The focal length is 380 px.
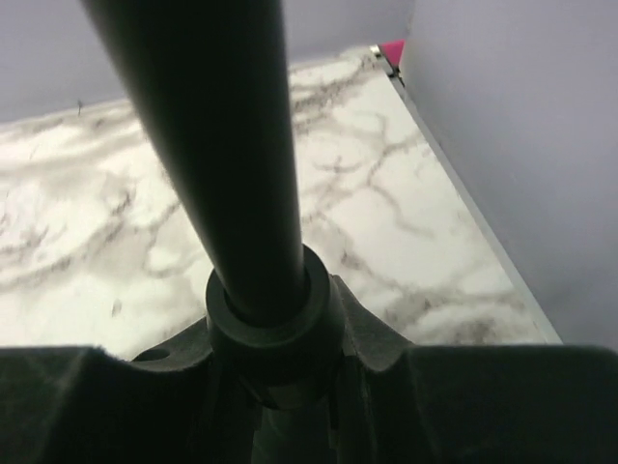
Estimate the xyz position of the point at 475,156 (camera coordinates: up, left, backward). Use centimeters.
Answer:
(5.9, -12.5, -28.7)

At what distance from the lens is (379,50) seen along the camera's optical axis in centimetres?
34.4

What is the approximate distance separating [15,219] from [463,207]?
0.951 feet

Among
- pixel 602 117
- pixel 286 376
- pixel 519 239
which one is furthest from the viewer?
pixel 519 239

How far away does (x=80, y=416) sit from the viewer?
35mm

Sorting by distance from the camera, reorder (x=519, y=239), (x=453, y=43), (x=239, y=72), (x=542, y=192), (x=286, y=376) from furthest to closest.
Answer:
1. (x=453, y=43)
2. (x=519, y=239)
3. (x=542, y=192)
4. (x=286, y=376)
5. (x=239, y=72)

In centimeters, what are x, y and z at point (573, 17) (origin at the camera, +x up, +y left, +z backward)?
(10.7, -12.9, -18.5)

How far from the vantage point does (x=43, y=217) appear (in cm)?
24.4

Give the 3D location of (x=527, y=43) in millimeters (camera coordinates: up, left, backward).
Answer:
(109, -124, -215)

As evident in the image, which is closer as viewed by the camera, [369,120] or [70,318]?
[70,318]

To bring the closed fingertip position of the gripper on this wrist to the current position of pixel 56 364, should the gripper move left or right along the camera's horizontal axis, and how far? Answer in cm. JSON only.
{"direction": "left", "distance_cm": 1.7}

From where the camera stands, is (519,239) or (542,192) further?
(519,239)

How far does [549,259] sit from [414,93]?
0.19 metres

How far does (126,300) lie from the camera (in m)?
0.21

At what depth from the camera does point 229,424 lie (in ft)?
0.25

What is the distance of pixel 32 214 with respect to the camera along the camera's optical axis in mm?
244

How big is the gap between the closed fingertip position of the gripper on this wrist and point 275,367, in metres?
0.07

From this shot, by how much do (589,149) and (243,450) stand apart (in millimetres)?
214

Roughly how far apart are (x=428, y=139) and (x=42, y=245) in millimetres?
279

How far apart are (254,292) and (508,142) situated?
0.790 ft

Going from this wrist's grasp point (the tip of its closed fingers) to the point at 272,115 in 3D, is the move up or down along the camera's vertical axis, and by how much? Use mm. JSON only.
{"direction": "up", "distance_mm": 33}

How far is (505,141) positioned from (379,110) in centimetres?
9.3

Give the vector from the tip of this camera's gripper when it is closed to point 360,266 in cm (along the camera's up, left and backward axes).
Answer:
(0.1, -3.5, -7.6)

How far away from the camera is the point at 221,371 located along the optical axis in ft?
0.24

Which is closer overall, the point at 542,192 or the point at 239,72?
the point at 239,72

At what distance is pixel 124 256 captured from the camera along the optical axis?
0.23 m

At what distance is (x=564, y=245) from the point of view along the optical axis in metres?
0.22
